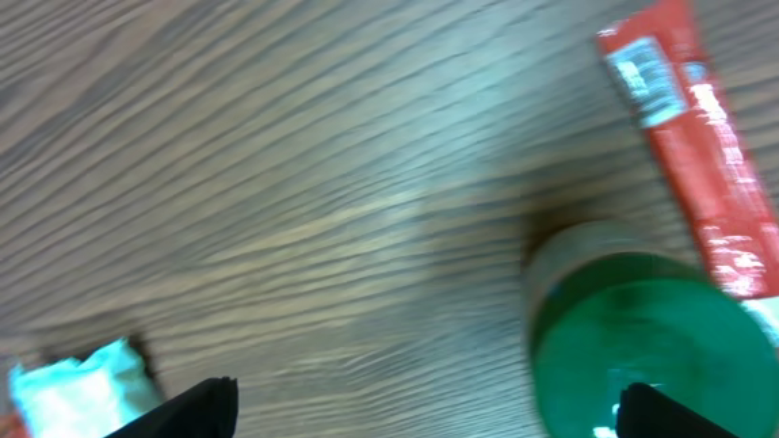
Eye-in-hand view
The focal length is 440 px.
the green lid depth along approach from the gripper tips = 1.2 cm.
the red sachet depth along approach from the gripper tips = 9.4 cm.
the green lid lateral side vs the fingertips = Right.
